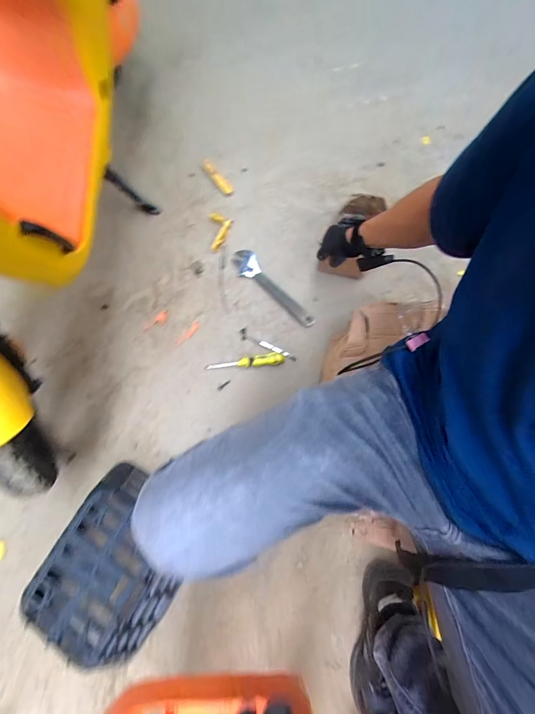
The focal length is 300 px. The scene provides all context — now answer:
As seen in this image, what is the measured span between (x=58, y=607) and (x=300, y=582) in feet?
1.564

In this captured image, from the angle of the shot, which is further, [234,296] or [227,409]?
[234,296]

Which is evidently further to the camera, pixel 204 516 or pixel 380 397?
pixel 380 397

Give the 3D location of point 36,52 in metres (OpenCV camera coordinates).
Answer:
(-0.481, -0.633, 0.635)

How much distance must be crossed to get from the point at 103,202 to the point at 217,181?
1.136 ft

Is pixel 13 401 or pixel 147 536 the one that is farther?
pixel 13 401

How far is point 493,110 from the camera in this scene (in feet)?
3.515

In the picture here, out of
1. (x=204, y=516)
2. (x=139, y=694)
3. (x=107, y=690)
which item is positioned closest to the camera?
(x=204, y=516)

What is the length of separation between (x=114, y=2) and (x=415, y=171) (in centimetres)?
100.6

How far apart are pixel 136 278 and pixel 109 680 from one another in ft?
3.063

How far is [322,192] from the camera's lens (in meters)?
0.960

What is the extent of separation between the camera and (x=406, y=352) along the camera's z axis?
1.357ft

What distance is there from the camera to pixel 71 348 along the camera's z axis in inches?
31.81

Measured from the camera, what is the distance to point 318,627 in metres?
0.652

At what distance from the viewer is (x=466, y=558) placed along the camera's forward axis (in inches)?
13.20

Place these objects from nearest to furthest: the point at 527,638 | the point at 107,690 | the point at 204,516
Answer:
1. the point at 204,516
2. the point at 527,638
3. the point at 107,690

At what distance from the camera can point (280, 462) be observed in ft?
1.007

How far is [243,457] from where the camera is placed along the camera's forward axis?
0.310 meters

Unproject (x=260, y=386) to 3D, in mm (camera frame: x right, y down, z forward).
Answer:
(-18, 76, 779)

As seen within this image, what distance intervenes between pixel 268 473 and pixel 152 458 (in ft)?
1.780

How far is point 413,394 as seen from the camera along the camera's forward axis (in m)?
0.387

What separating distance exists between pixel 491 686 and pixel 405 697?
21.4cm

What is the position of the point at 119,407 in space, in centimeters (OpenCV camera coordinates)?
(-37.8, 12.8, 77.6)
